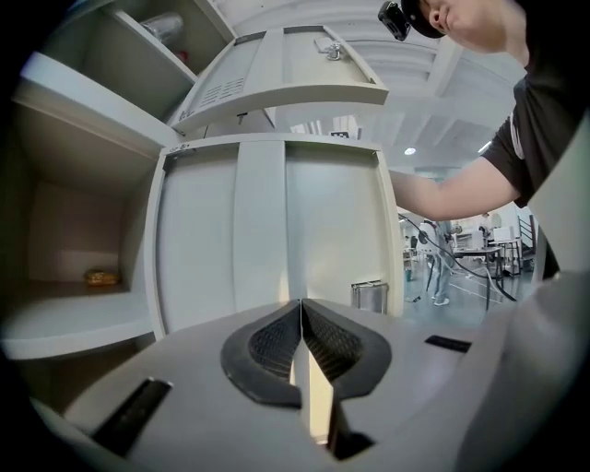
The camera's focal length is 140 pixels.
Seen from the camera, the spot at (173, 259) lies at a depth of 11 centimetres.
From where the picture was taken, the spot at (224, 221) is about 11 centimetres away.
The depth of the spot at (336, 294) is 12 centimetres.
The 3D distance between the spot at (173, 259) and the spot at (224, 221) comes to 7 centimetres.
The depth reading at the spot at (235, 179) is 12 centimetres.
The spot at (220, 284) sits 11 centimetres from the camera.
